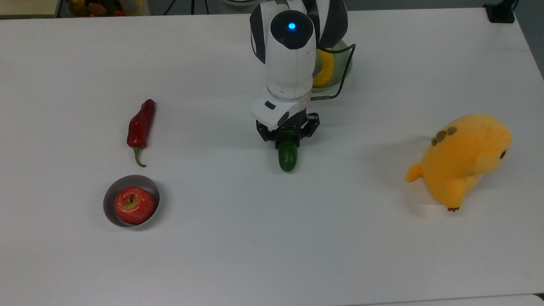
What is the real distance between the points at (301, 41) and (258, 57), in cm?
12.0
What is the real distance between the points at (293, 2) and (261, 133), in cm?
28.2
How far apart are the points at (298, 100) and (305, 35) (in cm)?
13.3
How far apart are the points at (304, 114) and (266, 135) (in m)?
0.114
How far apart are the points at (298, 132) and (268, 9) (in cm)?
28.0
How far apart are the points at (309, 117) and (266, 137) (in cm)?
10.6
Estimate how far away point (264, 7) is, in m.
0.667
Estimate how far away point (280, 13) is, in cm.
61.2
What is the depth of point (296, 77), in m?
0.639
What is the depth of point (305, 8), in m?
0.668
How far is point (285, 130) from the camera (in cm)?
83.7
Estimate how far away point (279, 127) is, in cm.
81.3
